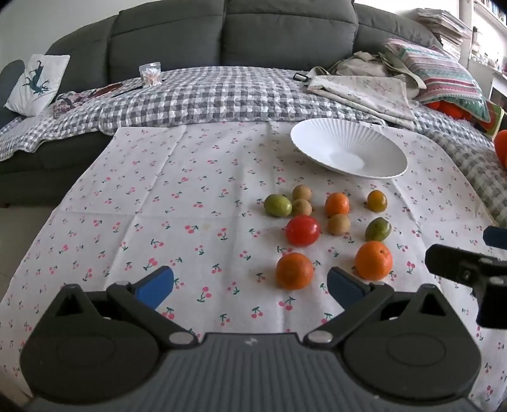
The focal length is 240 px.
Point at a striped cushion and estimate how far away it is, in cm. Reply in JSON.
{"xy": [426, 66], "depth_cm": 50.0}
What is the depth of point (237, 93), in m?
0.509
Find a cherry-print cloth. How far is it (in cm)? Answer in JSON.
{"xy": [176, 198], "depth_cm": 32.6}
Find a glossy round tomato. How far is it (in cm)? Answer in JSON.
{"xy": [303, 229], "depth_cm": 24.8}
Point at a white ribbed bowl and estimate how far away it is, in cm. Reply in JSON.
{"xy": [347, 148], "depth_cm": 41.1}
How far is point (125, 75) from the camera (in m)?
0.857
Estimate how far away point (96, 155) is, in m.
0.533
